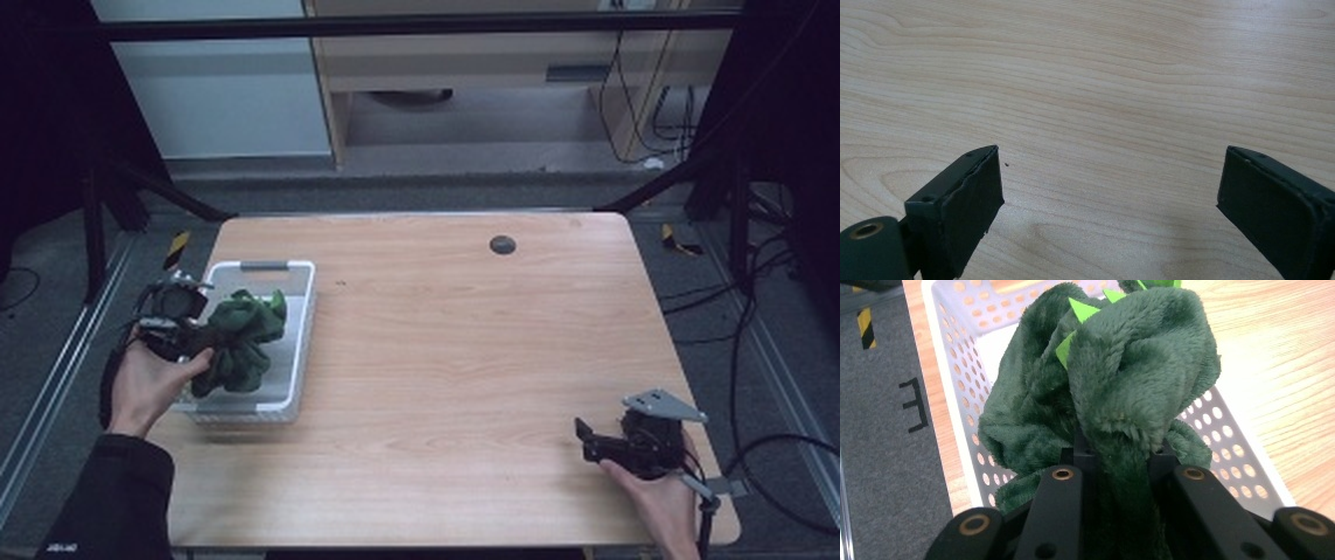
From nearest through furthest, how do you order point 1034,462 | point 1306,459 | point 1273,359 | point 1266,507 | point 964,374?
point 1034,462 → point 1266,507 → point 964,374 → point 1306,459 → point 1273,359

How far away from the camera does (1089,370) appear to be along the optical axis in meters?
0.079

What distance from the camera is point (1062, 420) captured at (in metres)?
0.109

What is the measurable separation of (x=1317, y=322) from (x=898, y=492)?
106.7 cm

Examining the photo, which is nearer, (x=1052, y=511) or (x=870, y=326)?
(x=1052, y=511)

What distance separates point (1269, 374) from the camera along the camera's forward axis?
0.244m

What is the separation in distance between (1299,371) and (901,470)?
1033 mm

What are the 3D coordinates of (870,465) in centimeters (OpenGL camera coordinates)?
(-72.3, -15.3, -83.8)

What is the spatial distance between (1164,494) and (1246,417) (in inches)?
7.86

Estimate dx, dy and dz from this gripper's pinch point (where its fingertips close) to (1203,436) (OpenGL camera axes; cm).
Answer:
(8.2, -0.6, -8.7)

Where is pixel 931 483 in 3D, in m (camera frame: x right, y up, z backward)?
(-0.508, -0.207, -0.819)

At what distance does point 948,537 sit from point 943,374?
0.478 feet

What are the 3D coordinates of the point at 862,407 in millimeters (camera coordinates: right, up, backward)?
(-795, 44, -888)

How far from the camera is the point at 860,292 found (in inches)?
39.37

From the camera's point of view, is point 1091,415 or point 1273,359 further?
point 1273,359

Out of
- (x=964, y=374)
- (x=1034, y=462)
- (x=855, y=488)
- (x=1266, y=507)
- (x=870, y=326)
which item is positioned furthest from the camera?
(x=870, y=326)

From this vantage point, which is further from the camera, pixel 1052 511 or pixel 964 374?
pixel 964 374

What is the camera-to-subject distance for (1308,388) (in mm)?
239

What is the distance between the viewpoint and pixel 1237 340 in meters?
0.254

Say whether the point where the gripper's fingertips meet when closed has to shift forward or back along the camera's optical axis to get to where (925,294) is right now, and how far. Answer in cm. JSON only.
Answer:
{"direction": "forward", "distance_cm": 7.5}

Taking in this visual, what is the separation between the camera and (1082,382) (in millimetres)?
81

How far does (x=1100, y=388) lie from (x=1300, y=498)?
237mm

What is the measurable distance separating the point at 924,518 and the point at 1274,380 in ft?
3.131

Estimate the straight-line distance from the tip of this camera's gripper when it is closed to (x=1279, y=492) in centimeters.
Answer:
11.3

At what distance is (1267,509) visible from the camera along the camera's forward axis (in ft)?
0.519

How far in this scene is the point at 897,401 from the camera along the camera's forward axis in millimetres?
889

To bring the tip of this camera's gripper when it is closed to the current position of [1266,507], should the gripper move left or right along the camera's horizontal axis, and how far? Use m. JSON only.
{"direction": "right", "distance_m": 0.103}
